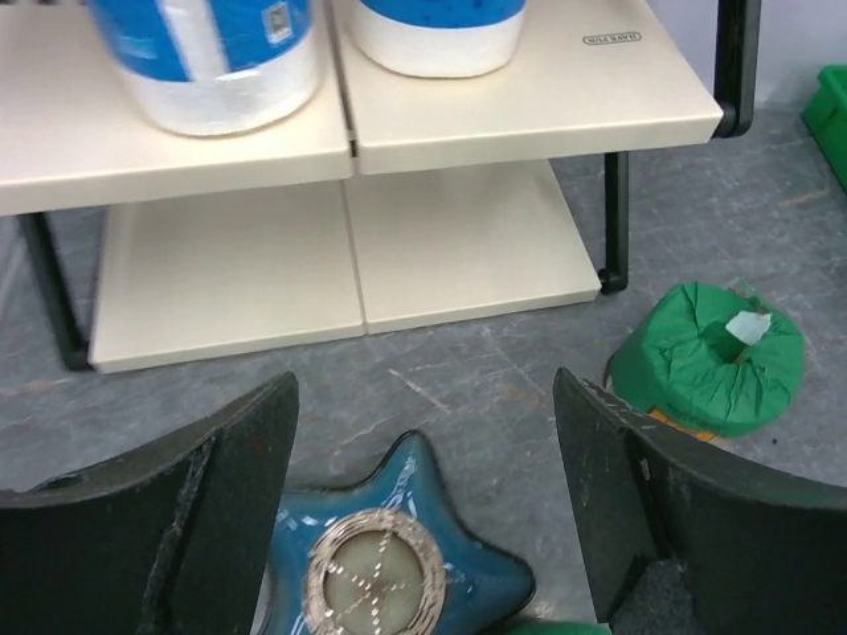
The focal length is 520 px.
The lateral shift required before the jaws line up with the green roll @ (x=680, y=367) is 18.0 centimetres right.
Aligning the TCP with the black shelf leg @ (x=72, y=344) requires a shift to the left.
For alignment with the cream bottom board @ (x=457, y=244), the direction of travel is right.
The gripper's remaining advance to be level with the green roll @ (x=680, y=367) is 12.7 centimetres.
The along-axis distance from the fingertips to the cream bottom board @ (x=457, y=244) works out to 30.4 centimetres.
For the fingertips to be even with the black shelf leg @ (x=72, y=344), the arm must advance 17.7 centimetres.
